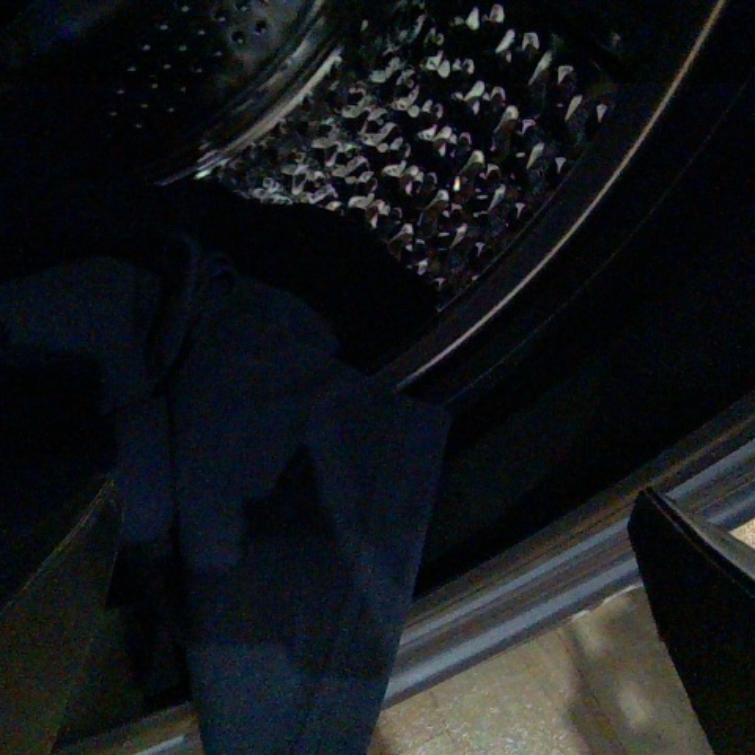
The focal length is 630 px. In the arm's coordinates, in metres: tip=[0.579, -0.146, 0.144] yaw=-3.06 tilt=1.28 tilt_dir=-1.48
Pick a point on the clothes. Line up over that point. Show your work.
Clothes: at (266, 521)
Spot straight below the gripper: (349, 721)
Offset right in the image ≈ -0.027 m
Offset up in the image ≈ 0.056 m
Image right, in the arm's axes = (cos(yaw), sin(yaw)) = (cos(-3.06), sin(-3.06)) = (-0.997, -0.082)
Image up, in the arm's axes = (-sin(yaw), cos(yaw)) = (0.082, -0.997)
Move = offset right × image right + offset up × image up = -0.027 × (-0.997, -0.082) + 0.056 × (0.082, -0.997) = (0.032, -0.054) m
Target = tip + move = (0.579, -0.146) + (0.032, -0.054) = (0.611, -0.200) m
Length of the move = √(0.032² + (-0.054)²) = 0.063 m
Lined up before moving (within 0.02 m)? 0.063 ≥ 0.02, so no
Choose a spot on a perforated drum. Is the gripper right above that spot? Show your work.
Perforated drum: at (438, 142)
Spot straight below the gripper: (349, 721)
Offset right in the image ≈ 0.072 m
Offset up in the image ≈ 0.357 m
Image right, in the arm's axes = (cos(yaw), sin(yaw)) = (cos(-3.06), sin(-3.06)) = (-0.997, -0.082)
Image up, in the arm's axes = (-sin(yaw), cos(yaw)) = (0.082, -0.997)
Move = offset right × image right + offset up × image up = 0.072 × (-0.997, -0.082) + 0.357 × (0.082, -0.997) = (-0.043, -0.362) m
Target = tip + move = (0.579, -0.146) + (-0.043, -0.362) = (0.536, -0.508) m
Length of the move = √((-0.043)² + (-0.362)²) = 0.365 m
Lined up (within 0.02 m)? 0.365 ≥ 0.02, so no
